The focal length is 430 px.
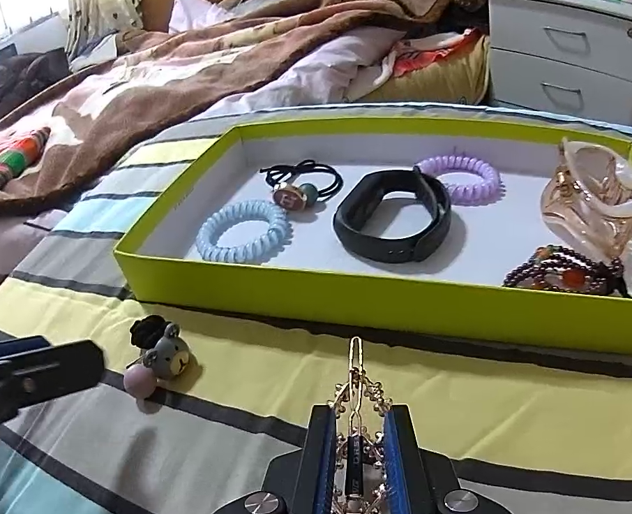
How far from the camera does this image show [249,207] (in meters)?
0.25

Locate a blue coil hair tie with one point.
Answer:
[242,231]

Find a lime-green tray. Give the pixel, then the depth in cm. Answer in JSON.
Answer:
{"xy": [429, 311], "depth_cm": 15.7}

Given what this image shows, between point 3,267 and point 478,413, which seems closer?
point 478,413

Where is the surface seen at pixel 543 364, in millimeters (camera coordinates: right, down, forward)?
(88, 40, 146)

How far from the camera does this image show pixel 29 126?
116.7 centimetres

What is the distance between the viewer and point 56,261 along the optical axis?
0.915 ft

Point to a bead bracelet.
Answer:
[561, 269]

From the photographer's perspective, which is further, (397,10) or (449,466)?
(397,10)

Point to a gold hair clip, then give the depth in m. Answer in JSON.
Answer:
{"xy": [357, 402], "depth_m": 0.132}

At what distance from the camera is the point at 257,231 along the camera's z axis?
0.24m

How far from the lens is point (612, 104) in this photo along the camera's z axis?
28.90 inches

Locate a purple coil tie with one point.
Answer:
(464, 177)

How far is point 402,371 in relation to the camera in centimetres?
15.8

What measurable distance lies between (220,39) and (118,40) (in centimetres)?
140.0

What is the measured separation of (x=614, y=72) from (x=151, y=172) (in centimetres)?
89.7

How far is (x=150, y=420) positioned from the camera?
16.1cm

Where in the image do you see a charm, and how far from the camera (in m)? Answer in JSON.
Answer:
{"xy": [303, 192], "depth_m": 0.246}

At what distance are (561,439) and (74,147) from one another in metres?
0.84

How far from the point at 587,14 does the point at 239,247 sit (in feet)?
2.97

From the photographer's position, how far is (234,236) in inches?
9.61

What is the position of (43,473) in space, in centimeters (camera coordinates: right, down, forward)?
(-12.5, 9.0, 14.5)
